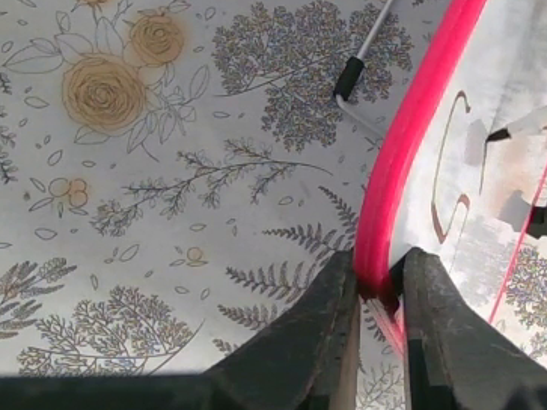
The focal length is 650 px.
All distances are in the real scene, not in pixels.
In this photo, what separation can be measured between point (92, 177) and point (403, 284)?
0.797 feet

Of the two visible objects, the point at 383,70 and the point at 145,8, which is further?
the point at 383,70

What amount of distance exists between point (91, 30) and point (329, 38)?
0.436ft

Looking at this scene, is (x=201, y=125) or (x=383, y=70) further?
(x=383, y=70)

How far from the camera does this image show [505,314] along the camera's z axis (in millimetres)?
420

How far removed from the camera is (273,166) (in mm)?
372

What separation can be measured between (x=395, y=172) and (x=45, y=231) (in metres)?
0.250

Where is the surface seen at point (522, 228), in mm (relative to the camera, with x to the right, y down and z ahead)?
(168, 16, 418)

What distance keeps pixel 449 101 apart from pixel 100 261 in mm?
238

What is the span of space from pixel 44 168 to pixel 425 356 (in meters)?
0.280

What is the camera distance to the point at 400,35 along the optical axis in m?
0.409

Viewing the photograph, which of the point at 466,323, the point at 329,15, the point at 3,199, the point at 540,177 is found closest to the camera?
the point at 466,323

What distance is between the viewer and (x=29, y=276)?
1.068 ft

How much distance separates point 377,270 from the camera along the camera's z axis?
121 millimetres

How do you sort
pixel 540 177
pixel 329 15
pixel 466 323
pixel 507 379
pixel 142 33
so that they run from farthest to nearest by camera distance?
pixel 540 177, pixel 329 15, pixel 142 33, pixel 466 323, pixel 507 379

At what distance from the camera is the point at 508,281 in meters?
0.422

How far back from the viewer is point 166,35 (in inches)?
14.08

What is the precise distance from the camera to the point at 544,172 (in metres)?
0.439

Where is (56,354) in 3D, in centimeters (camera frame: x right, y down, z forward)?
(-9.8, 6.9, 32.6)

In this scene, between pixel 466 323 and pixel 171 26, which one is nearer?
pixel 466 323

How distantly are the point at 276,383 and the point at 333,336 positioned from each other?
2.0 cm

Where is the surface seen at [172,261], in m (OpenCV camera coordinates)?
(-0.049, 0.029, 0.348)

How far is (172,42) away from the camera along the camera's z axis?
359mm
